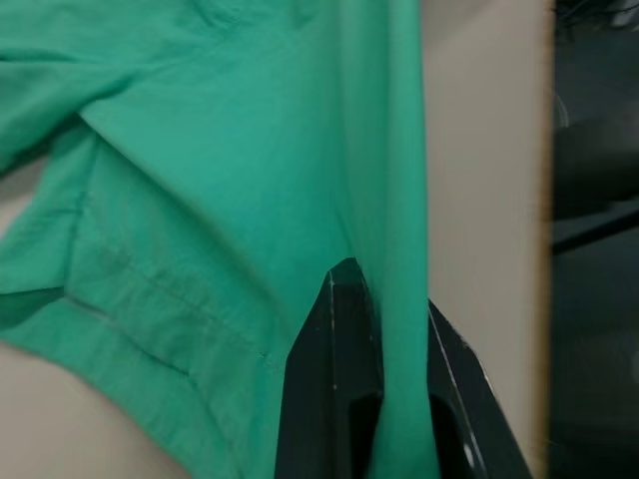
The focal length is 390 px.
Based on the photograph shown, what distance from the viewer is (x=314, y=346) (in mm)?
67

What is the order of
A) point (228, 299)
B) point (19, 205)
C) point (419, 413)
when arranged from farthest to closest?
point (19, 205) → point (228, 299) → point (419, 413)

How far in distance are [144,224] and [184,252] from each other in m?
0.032

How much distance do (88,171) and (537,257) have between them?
8.53 inches

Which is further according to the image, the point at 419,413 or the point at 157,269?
the point at 157,269

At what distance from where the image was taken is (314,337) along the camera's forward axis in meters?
0.068

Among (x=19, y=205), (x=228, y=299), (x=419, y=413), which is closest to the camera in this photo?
(x=419, y=413)

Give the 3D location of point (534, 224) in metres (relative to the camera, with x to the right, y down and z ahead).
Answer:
(0.096, -0.006, 0.173)

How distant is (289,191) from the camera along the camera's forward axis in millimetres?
132

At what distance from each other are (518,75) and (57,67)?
255 mm

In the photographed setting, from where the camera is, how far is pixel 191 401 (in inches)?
5.14

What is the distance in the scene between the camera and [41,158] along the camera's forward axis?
20.9 cm

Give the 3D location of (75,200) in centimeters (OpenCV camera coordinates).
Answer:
(-11.8, -1.8, 18.8)

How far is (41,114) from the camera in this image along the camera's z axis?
0.204 meters

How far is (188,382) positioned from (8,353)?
3.94 inches

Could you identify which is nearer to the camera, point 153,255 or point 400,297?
point 400,297

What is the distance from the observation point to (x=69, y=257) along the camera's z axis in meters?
0.177

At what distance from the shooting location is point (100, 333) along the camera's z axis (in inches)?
6.20

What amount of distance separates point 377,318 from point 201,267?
8.7 cm

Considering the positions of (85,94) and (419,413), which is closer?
(419,413)

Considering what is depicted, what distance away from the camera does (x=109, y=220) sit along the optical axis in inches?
6.91

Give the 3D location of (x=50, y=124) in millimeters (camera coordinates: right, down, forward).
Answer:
(-145, -61, 207)

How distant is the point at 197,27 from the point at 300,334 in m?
0.212
